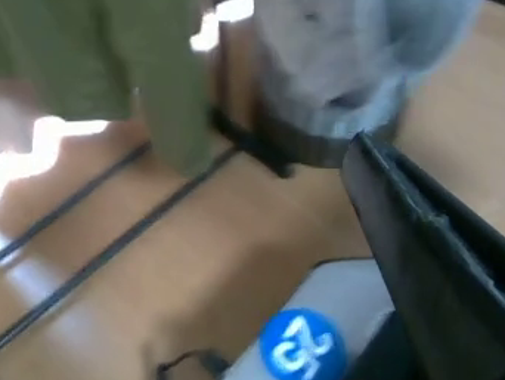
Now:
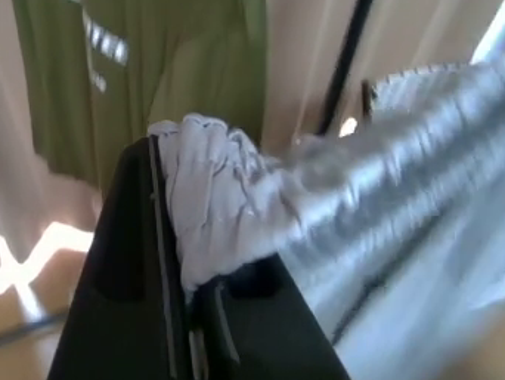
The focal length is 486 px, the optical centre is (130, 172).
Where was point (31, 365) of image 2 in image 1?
[9, 295]
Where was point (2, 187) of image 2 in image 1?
out of view
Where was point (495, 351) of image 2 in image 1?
[440, 130]
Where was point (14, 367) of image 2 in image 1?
out of view
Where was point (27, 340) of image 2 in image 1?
out of view
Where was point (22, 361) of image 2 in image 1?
out of view
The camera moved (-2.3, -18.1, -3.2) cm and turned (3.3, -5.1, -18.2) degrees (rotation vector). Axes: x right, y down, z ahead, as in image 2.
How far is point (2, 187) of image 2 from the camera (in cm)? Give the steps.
In image 1: out of view, so can't triangulate
Depth ≈ 94.8 cm
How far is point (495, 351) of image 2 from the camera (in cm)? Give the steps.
In image 1: (440, 130)
Lens distortion: too large to triangulate
Depth ≈ 101.2 cm
